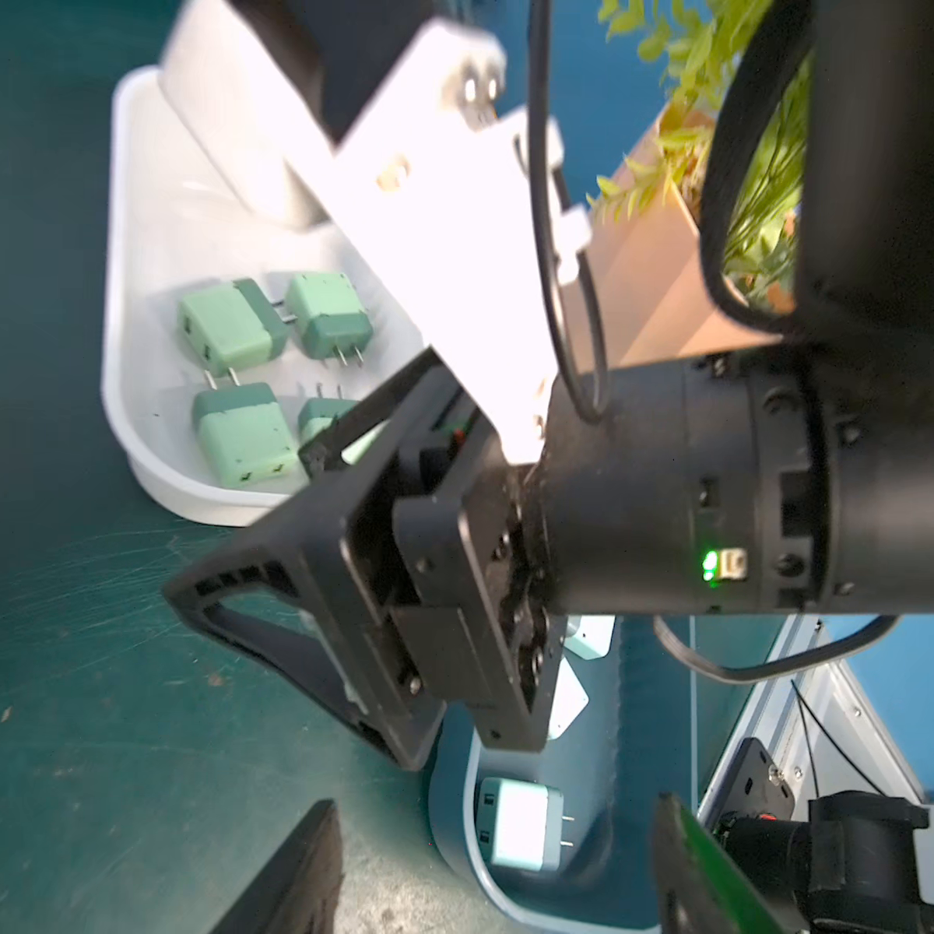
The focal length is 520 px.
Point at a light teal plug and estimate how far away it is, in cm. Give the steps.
Location: (244, 436)
Endpoints: (222, 387), (264, 478)
Size in pixels = √((264 − 222)² + (478 − 387)²) = 100 px
Physical size ≈ 5.1 cm
Depth = focal length × physical size ÷ size in pixels = 520 × 5.1 ÷ 100 = 26.5 cm
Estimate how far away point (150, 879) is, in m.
0.218
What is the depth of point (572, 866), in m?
0.320
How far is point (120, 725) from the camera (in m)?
0.228
